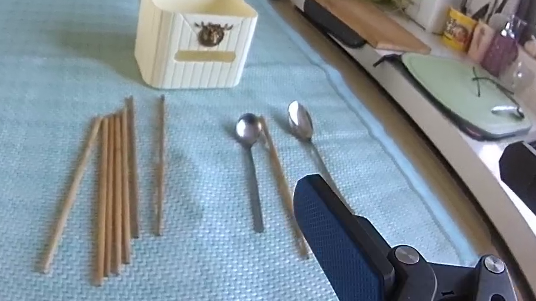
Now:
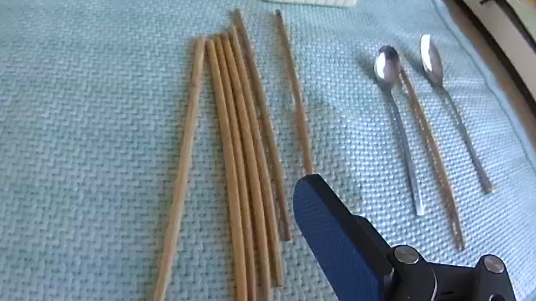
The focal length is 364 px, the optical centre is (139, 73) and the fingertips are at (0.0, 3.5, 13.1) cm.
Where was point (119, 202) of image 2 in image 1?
[31, 210]
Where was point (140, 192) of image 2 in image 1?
[44, 205]
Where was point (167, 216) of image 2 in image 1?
[58, 219]
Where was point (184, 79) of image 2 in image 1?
[83, 142]
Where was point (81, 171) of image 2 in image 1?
[11, 192]
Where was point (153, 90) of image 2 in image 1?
[61, 149]
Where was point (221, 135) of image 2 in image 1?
[100, 176]
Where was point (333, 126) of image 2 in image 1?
[186, 170]
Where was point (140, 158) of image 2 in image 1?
[47, 187]
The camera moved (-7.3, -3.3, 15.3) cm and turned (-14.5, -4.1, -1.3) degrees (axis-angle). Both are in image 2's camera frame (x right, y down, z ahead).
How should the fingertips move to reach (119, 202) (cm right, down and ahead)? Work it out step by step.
Match in image 1: (31, 210)
Lens distortion: too large to triangulate
Depth ~ 21.1 cm
Right of the camera ~ -1.3 cm
Down from the camera ~ 7.8 cm
From the fingertips = (right, down, depth) - fingertips = (-1.3, 7.8, 21.1) - (0.0, 3.5, 13.1) = (-1.3, 4.3, 8.0) cm
Would the fingertips close on that exact spot? no
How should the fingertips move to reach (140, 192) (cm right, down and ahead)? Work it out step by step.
Match in image 1: (44, 205)
Lens distortion: too large to triangulate
Depth ~ 21.7 cm
Right of the camera ~ 0.1 cm
Down from the camera ~ 7.3 cm
From the fingertips = (right, down, depth) - fingertips = (0.1, 7.3, 21.7) - (0.0, 3.5, 13.1) = (0.1, 3.8, 8.6) cm
Would the fingertips close on that exact spot? no
